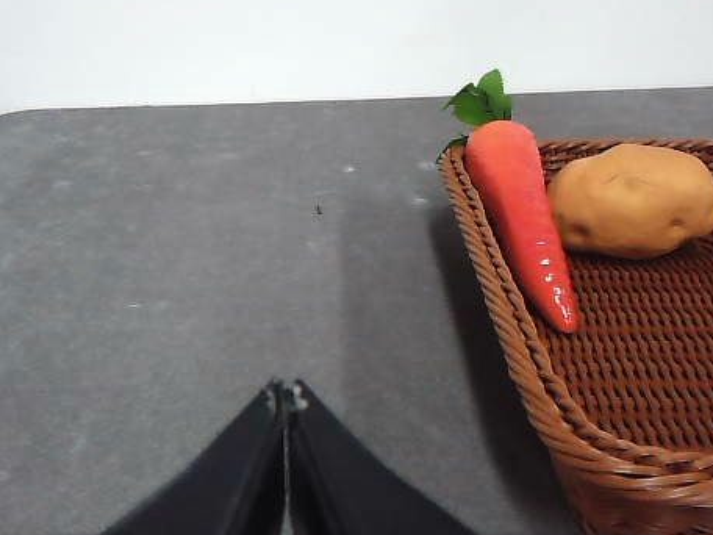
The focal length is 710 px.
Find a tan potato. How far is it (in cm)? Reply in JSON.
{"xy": [634, 201], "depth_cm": 39.2}
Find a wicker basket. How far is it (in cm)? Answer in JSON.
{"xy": [651, 404], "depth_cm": 31.1}
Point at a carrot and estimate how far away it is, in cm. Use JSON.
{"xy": [501, 150], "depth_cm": 42.3}
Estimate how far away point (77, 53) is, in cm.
76.0
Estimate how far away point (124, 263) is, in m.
0.463
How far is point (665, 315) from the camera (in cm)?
37.0
